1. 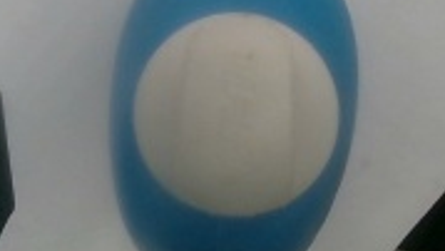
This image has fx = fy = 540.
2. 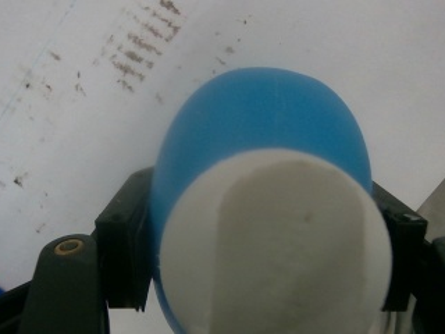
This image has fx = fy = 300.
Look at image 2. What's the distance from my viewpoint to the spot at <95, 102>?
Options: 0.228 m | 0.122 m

0.228 m

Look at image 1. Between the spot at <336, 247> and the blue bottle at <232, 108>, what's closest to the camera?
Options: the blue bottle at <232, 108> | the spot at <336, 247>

the blue bottle at <232, 108>

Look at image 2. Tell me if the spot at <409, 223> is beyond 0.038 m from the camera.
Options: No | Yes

Yes

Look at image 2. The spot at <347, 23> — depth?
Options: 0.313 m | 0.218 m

0.218 m

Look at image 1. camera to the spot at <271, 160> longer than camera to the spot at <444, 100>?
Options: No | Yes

No

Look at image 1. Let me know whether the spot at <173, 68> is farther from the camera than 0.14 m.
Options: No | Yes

No

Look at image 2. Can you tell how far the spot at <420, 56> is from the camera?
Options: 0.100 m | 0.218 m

0.218 m

